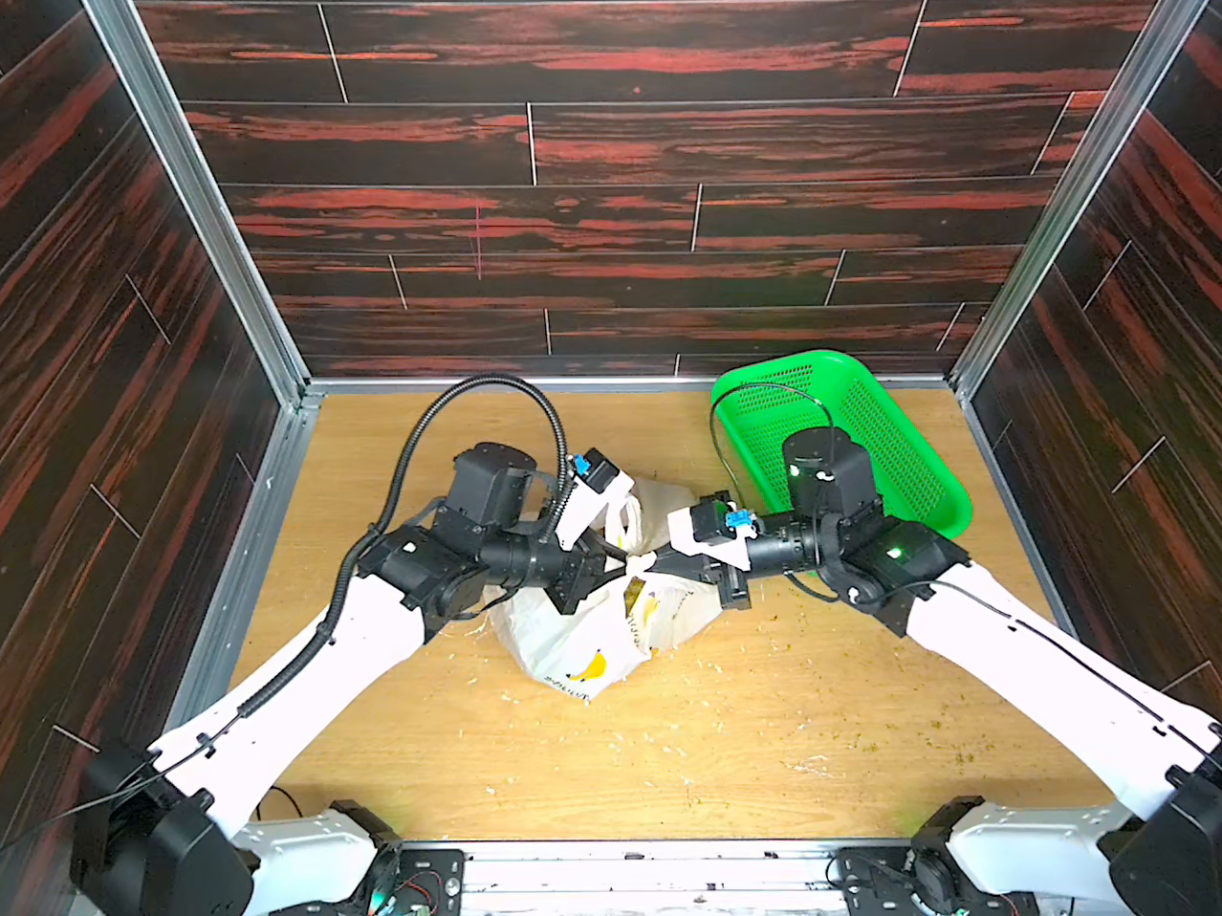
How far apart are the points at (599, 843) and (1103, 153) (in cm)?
106.4
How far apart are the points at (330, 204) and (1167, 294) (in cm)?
105.9
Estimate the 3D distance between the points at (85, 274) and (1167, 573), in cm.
126.9
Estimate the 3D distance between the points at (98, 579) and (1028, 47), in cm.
124.1
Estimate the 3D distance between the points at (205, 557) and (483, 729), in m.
0.475
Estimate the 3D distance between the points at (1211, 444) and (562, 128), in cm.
82.6
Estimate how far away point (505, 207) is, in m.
0.981
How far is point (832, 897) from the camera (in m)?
0.751
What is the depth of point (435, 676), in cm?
91.2
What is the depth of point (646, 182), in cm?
95.4
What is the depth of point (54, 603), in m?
0.728
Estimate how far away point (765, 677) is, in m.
0.908
